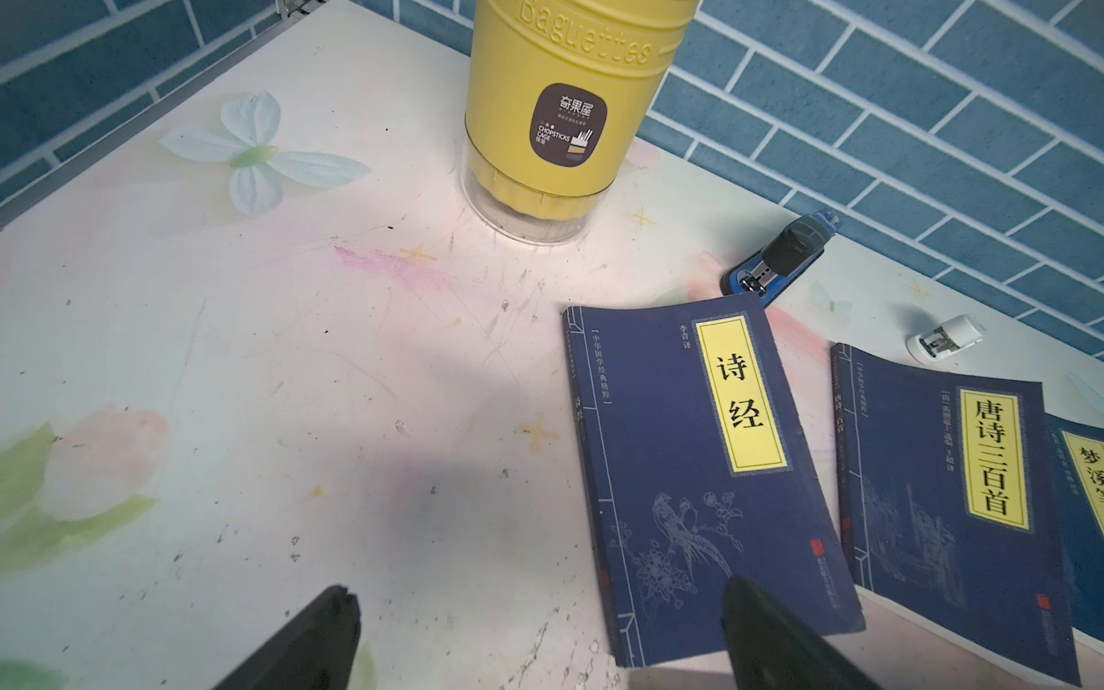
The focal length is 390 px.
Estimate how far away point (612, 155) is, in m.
0.233
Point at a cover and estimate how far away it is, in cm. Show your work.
Pixel: (707, 499)
Endpoints: (587, 489), (808, 453)
Span in the image = sqrt((808 - 587)^2 + (489 - 453)^2) = 224 px
Physical span ≈ 12.9 cm
Depth = focal length * physical span / span in the image = 390 * 12.9 / 224 = 22.5 cm
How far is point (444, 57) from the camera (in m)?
0.366
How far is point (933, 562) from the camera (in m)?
0.238
